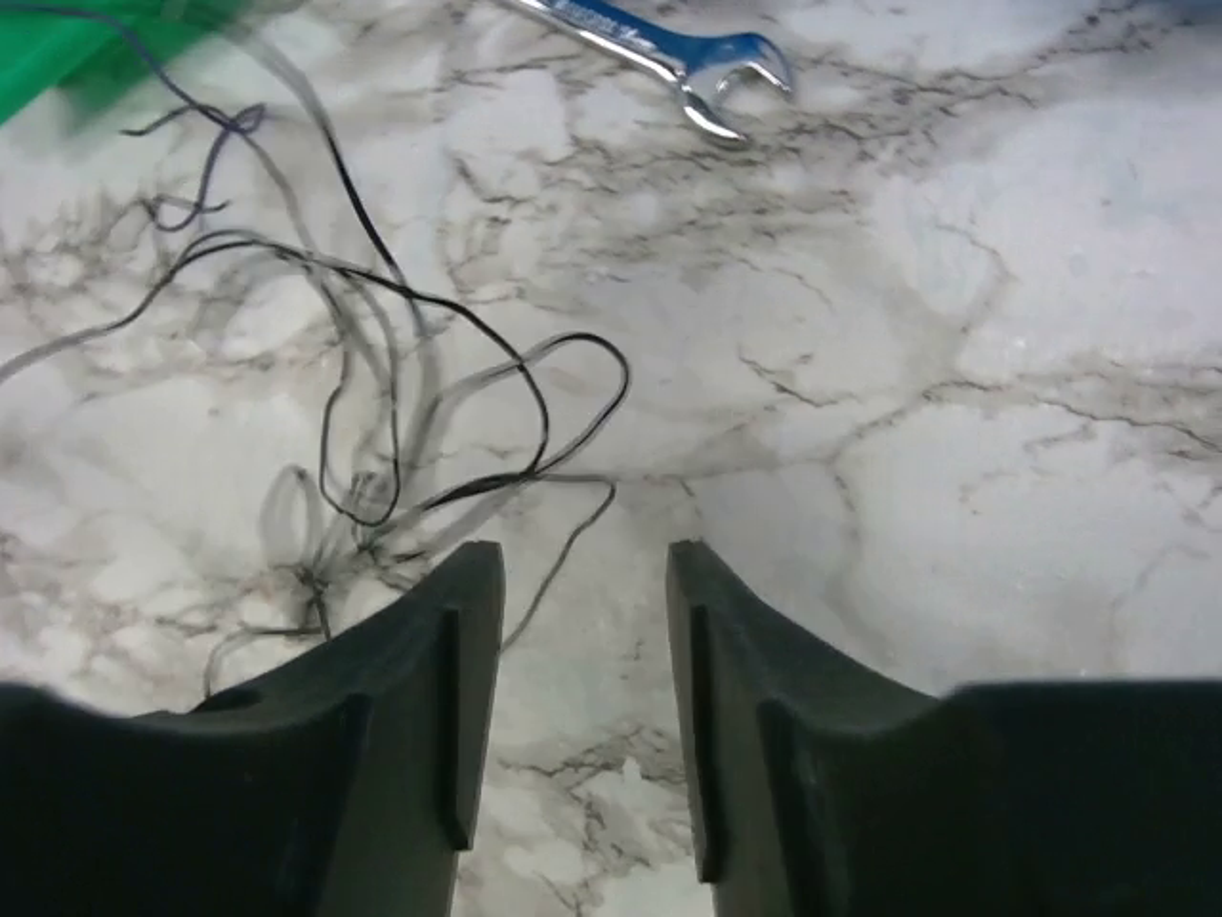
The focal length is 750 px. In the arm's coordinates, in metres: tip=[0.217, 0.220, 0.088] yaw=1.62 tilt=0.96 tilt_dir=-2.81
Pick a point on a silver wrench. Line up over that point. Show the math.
Silver wrench: at (701, 65)
Going straight down, the gripper lands at: (686, 538)
Error right in the image ≈ 0.009 m
Error up in the image ≈ 0.132 m
Image right, in the arm's axes = (cos(yaw), sin(yaw)) = (cos(1.62), sin(1.62)) = (-0.049, 0.999)
Image up, in the arm's axes = (-sin(yaw), cos(yaw)) = (-0.999, -0.049)
Move = error right · image right + error up · image up = 0.009 · (-0.049, 0.999) + 0.132 · (-0.999, -0.049) = (-0.132, 0.003) m
Target = tip + move = (0.217, 0.220) + (-0.132, 0.003) = (0.085, 0.223) m
Length of the move = √((-0.132)² + 0.003²) = 0.132 m
Already lined up (within 0.02 m)? 0.132 ≥ 0.02, so no
